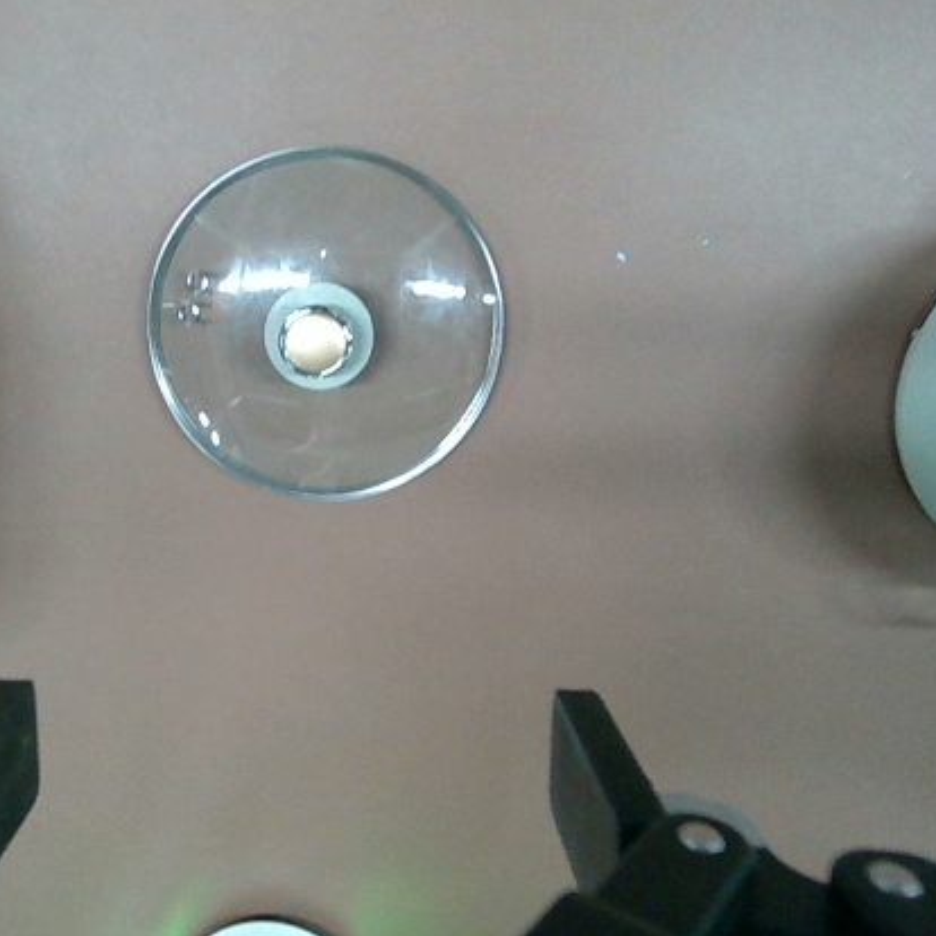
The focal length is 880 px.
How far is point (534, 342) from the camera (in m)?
0.597
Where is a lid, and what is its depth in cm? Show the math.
Location: (326, 304)
Endpoints: (150, 323), (503, 323)
Size in pixels = 503 - 150 = 353 px
Real size ≈ 24.0 cm
Depth = focal length · real size / size in pixels = 880 · 24.0 / 353 = 59.8 cm
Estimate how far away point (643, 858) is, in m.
0.103
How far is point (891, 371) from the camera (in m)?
0.594
